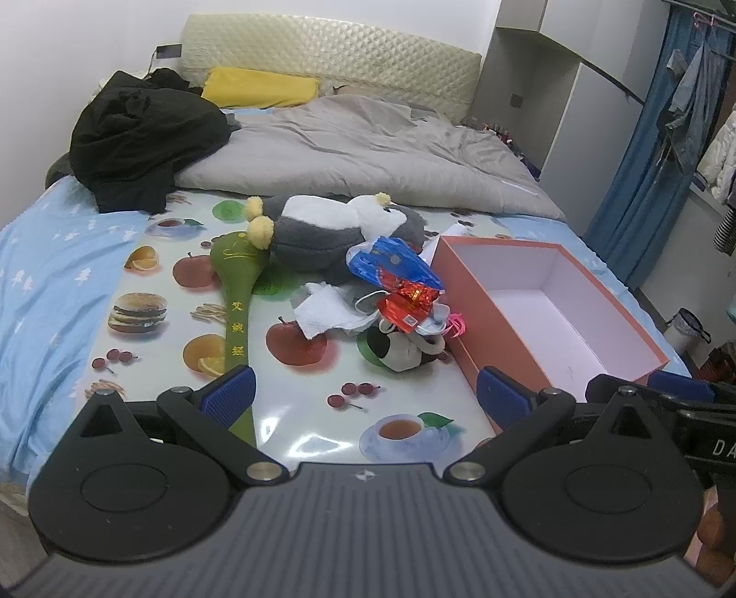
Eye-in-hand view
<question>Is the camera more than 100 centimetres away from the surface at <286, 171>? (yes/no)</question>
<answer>no</answer>
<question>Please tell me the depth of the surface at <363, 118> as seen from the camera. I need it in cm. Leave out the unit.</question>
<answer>119.0</answer>
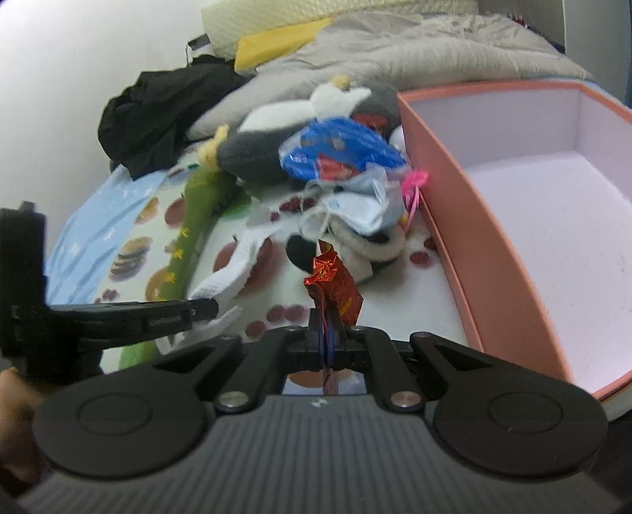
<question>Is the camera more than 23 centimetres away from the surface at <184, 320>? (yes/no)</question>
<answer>no</answer>
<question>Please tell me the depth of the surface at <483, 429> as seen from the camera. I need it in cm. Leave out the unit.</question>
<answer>4.2</answer>
